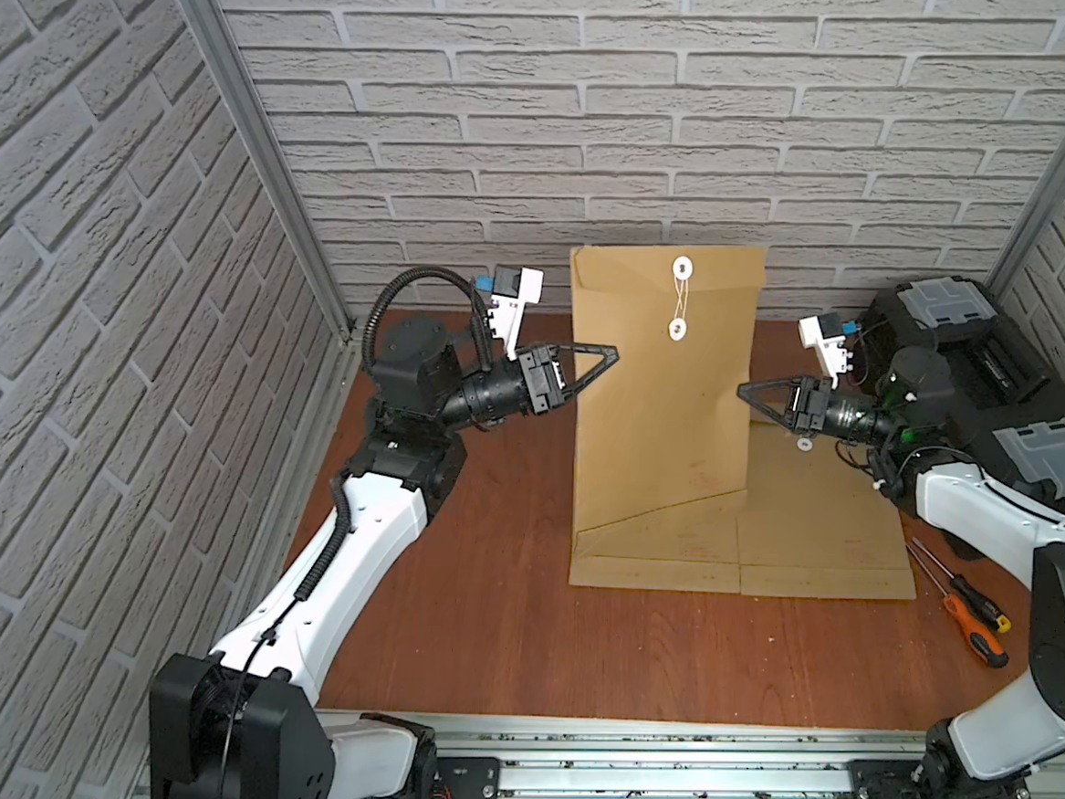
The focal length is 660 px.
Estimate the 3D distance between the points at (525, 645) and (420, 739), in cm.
22.2
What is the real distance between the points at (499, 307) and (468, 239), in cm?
53.9
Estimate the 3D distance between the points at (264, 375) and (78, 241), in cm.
38.1
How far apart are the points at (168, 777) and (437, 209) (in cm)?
86.4
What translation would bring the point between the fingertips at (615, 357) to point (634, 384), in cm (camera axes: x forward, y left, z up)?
0.5, -2.0, -2.8
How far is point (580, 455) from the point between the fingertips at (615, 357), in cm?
10.8
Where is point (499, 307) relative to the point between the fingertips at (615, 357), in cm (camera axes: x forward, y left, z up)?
-3.3, 11.2, 4.7
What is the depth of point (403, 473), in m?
0.56
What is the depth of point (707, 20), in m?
0.86
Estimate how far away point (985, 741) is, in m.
0.62
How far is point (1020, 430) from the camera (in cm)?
86.9
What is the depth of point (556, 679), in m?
0.84
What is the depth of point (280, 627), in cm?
44.1
